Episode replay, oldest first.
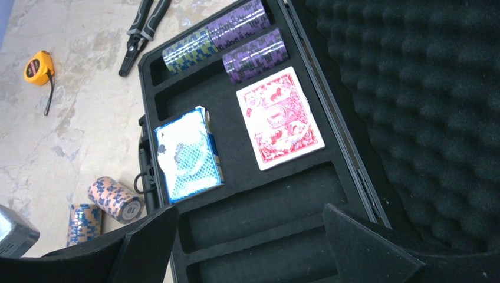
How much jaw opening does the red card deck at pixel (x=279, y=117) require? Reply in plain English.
Side to side, the width of the red card deck at pixel (x=279, y=117) is about 0.065m.
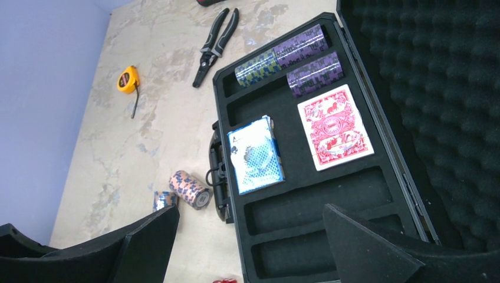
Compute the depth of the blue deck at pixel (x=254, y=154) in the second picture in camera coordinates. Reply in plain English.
Seen from the camera, the blue deck at pixel (x=254, y=154) in the second picture lies at a depth of 0.334m.
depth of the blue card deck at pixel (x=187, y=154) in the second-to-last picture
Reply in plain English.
The blue card deck at pixel (x=187, y=154) in the second-to-last picture lies at roughly 0.271m from the camera.
